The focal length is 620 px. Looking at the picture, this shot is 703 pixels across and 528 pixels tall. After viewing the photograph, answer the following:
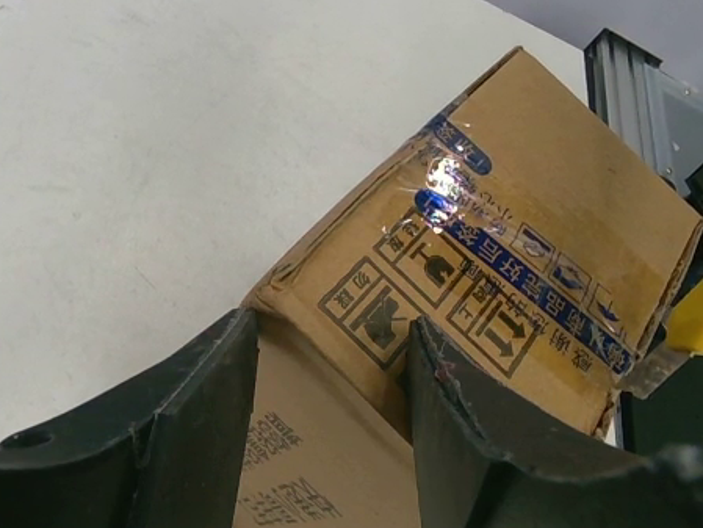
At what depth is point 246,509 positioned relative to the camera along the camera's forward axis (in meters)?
0.268

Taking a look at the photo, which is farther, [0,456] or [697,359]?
[697,359]

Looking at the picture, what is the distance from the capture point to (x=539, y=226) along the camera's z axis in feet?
0.618

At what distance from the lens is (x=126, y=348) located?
362 mm

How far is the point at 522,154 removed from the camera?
202mm

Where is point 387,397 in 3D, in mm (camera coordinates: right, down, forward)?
(8, 30, 142)

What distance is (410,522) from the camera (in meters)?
0.169

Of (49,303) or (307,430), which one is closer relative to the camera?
(307,430)

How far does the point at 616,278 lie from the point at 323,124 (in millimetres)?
347

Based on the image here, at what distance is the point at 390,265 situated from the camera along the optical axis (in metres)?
0.158

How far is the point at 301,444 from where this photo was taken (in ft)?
0.585

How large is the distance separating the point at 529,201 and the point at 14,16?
15.84 inches

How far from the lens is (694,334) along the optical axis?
155mm

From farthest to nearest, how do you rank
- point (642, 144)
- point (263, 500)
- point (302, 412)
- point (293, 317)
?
point (642, 144) → point (263, 500) → point (302, 412) → point (293, 317)

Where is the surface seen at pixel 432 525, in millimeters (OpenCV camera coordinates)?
(13, 41, 96)

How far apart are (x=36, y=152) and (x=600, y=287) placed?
0.351 m

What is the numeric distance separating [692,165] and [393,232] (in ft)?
2.246

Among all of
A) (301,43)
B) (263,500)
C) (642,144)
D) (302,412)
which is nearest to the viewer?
(302,412)

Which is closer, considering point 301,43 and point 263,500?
point 263,500

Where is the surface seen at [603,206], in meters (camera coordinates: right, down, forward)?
(0.085, -0.020, 0.207)

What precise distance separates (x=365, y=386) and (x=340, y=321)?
1.6 centimetres

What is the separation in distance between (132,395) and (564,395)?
0.375 ft

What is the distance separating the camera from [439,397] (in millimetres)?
93
